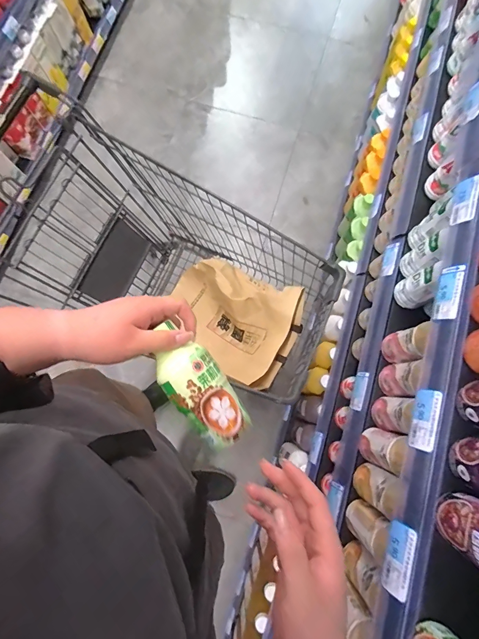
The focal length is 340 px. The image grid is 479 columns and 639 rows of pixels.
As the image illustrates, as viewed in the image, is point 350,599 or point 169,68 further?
point 169,68

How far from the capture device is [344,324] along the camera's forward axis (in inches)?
40.09

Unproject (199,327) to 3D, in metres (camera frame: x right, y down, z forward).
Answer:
(-0.122, 0.025, 1.025)

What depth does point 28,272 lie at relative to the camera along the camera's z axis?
2.567 feet

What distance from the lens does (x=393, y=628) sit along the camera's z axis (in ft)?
1.271

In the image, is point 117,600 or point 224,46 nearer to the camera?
point 117,600

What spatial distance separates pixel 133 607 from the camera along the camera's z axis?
9.12 inches

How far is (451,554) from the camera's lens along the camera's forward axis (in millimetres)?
445

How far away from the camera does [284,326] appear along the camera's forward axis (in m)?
0.918

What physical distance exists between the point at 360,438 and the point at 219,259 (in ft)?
2.115

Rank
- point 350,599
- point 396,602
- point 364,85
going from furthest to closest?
point 364,85
point 350,599
point 396,602

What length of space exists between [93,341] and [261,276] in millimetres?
765

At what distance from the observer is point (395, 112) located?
1212 mm

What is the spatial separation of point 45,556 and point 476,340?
0.484 m

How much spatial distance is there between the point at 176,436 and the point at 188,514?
1.019 meters

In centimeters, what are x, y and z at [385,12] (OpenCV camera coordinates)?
(75.0, -157.7, 174.1)

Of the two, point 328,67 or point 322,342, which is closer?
point 322,342

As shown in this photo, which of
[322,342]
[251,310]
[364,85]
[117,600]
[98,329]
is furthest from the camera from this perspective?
[364,85]

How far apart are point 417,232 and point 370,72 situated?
136.8cm

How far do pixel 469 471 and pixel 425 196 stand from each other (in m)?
0.628

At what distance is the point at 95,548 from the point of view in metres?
0.236

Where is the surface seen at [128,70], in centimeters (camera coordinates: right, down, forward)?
(-55.1, -122.8, 167.2)

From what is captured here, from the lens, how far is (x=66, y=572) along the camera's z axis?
21.0cm
